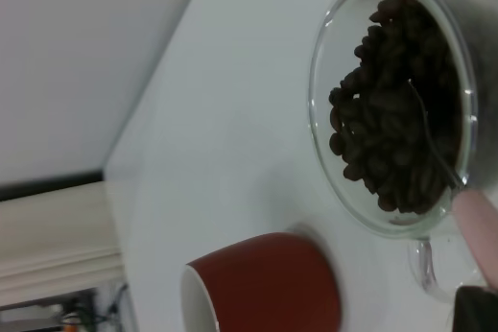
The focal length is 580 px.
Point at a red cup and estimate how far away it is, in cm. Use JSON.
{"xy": [266, 310], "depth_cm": 35.1}
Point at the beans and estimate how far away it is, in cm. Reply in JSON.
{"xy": [394, 122], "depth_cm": 19.1}
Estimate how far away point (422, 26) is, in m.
0.188
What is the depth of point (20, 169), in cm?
86.6
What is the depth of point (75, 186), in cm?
97.2
